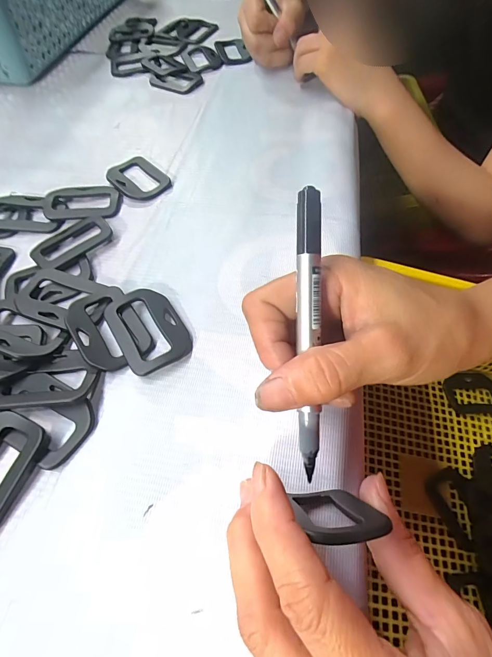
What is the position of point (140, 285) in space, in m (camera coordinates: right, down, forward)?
(-0.076, -0.032, 0.258)

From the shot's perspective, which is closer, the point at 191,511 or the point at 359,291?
the point at 359,291

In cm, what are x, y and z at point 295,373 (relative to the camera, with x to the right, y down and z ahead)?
(1.9, 1.7, 13.6)

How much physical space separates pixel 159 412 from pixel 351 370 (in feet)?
0.398

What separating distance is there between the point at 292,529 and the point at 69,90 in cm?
51.5

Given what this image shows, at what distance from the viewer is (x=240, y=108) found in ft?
1.220

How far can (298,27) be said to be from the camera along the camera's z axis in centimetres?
40.3

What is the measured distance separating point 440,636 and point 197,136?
0.398 metres

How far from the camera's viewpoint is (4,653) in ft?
0.507

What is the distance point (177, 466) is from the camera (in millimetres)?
192

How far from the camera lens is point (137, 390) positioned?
0.215 meters

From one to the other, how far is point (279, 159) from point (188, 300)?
0.170m

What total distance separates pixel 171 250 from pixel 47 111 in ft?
0.892

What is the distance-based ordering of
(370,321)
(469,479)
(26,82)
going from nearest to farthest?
(370,321) < (469,479) < (26,82)

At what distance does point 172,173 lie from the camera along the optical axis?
1.078 feet

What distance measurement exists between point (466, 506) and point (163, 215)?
0.363 m

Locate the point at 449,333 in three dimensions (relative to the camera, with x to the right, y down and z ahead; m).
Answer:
(0.083, 0.002, 0.146)

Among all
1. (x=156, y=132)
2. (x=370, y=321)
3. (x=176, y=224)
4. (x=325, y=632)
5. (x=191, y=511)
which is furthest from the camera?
(x=156, y=132)

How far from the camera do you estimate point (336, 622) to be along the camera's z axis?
101mm

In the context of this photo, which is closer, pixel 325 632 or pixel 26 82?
pixel 325 632

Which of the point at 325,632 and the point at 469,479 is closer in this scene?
the point at 325,632

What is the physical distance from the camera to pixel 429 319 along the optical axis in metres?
0.145

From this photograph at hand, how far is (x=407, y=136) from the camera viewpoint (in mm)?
373
